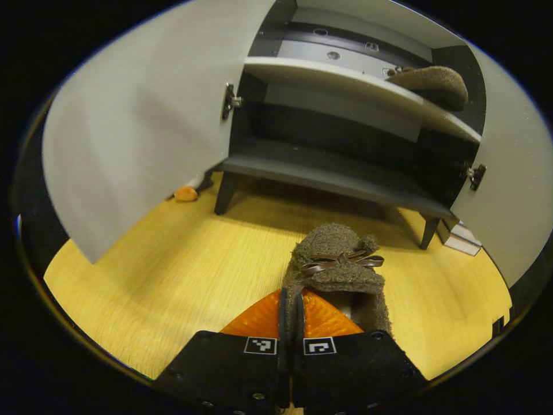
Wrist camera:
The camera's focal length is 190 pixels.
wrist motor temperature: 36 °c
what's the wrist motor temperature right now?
the wrist motor is at 36 °c.

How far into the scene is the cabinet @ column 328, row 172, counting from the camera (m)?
0.326 meters

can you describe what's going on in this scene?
a gripper with orange fingers is holding a fuzzy brown slipper with a bow above a light wood-look floor. in front of it is a low cabinet with both doors wide open, and another fuzzy brown item sits on its upper shelf. a few other small things are on the floor around the cabinet.

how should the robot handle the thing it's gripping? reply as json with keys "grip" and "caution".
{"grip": "gentle but firm pinch on the fuzzy edge", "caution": "it's soft, so avoid crushing it or snagging the bow"}

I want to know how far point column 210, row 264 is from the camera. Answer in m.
0.259 meters

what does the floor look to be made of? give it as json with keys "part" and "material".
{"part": "floor", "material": "wood or wood-look laminate"}

